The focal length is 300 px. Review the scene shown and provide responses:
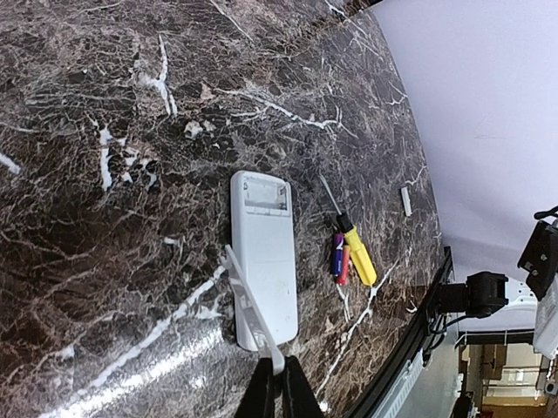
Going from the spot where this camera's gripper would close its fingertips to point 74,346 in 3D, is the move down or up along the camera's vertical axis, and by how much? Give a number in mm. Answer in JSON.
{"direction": "down", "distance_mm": 21}

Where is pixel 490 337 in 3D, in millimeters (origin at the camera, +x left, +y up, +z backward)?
(-633, -369, -650)

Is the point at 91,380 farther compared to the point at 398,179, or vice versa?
the point at 398,179

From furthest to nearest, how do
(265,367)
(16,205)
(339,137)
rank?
(339,137), (16,205), (265,367)

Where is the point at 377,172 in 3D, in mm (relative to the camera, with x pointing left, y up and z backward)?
(-153, 54, -415)

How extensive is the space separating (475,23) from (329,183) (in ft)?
2.15

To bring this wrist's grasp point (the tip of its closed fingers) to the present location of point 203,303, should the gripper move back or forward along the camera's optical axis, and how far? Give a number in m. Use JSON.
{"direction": "forward", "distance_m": 0.099}

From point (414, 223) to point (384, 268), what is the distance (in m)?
0.17

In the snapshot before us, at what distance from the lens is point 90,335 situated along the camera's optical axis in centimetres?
13.6

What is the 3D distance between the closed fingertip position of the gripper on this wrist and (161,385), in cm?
11.3

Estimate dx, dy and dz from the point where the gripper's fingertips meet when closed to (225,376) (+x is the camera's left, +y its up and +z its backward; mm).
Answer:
(36, -67, -100)

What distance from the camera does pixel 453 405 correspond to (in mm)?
688

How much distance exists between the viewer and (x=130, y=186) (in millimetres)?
168

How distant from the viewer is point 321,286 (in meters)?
0.28

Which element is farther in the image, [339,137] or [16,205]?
[339,137]

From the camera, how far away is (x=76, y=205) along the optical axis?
143mm

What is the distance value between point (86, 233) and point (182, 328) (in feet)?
0.28

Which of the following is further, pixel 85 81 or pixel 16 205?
pixel 85 81

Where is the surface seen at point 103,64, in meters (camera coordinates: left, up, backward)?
(0.112, 0.097, -0.160)

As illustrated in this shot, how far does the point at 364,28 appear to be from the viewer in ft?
1.72

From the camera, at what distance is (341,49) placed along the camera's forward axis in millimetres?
412

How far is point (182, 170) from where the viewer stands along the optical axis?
0.645ft

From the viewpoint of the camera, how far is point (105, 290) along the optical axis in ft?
0.48

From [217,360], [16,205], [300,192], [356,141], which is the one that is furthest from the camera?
[356,141]

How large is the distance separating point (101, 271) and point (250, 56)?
228mm

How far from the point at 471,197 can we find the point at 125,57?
0.78m

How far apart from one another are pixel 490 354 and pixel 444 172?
538.3 centimetres
